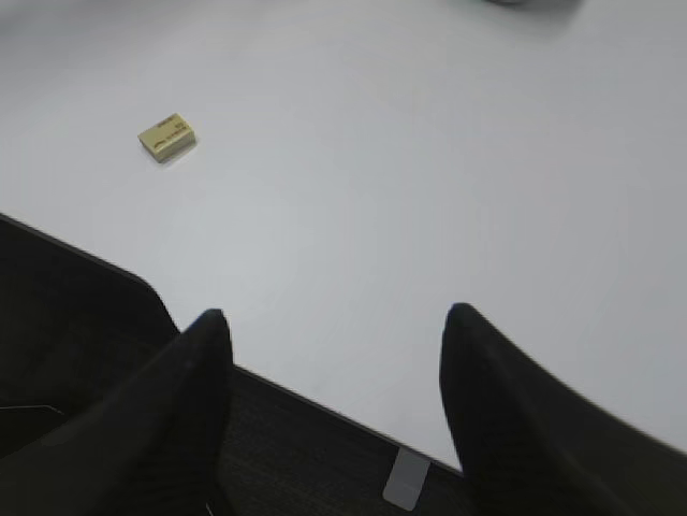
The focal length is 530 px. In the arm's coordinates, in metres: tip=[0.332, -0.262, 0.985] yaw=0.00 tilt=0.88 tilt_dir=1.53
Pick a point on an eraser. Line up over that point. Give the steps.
Eraser: at (170, 137)
Going straight down, the gripper lands at: (305, 478)
Offset right in the picture ~ -0.103 m
Offset up in the picture ~ 0.195 m
Picture right, in the arm's axes = (cos(yaw), sin(yaw)) = (cos(0.00), sin(0.00)) = (1.000, 0.000)
Picture up, in the arm's axes = (-sin(yaw), cos(yaw)) = (0.000, 1.000)
Move = offset right * picture right + offset up * picture up = -0.103 * (1.000, 0.000) + 0.195 * (0.000, 1.000) = (-0.103, 0.195) m
Target = tip + move = (0.332, -0.262) + (-0.103, 0.195) = (0.229, -0.067) m
Length of the move = sqrt((-0.103)**2 + 0.195**2) = 0.221 m
Lined up to begin with (within 0.02 m)? 0.221 >= 0.02, so no
